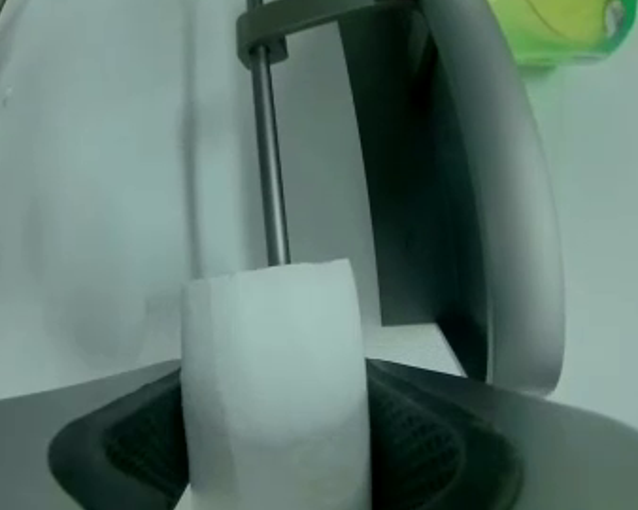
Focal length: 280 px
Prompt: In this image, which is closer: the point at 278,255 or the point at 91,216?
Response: The point at 278,255.

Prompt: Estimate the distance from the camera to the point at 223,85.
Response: 184 mm.

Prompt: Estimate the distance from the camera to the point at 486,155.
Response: 66 mm.

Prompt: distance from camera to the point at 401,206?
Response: 158 mm.

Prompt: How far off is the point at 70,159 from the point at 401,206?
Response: 325 mm.

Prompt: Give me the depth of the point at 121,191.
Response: 208 mm.

